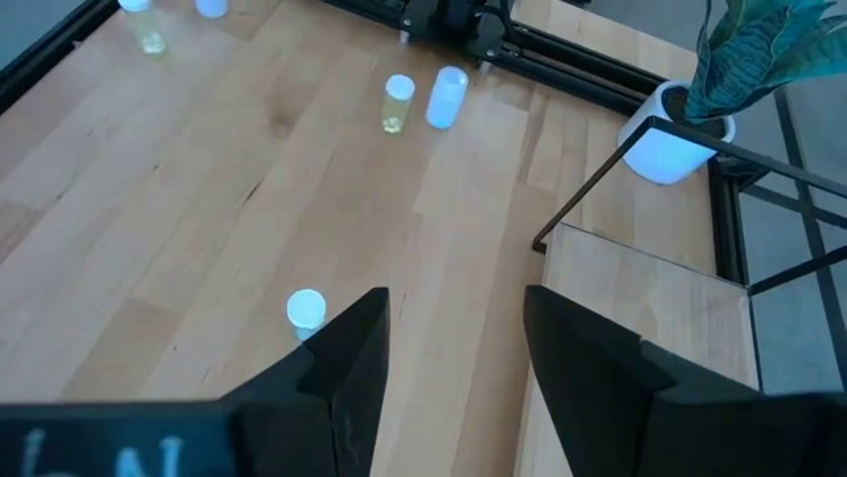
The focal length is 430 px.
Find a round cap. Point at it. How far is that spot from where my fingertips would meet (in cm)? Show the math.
Where the fingertips would meet: pixel (462, 309), depth ≈ 10.9 cm
Round cap: pixel (307, 304), depth ≈ 29.8 cm
Ahead = object depth − fingertip depth = 29.8 − 10.9 = 18.9 cm
Right of the fingertips ≈ -9.0 cm
Down from the fingertips ≈ 2.9 cm
Distance = √(ahead² + right² + down²) = √(18.9² + (-9.0)² + 2.9²) = 21.1 cm
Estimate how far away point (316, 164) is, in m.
0.43
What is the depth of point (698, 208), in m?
0.51
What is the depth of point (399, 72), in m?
0.51
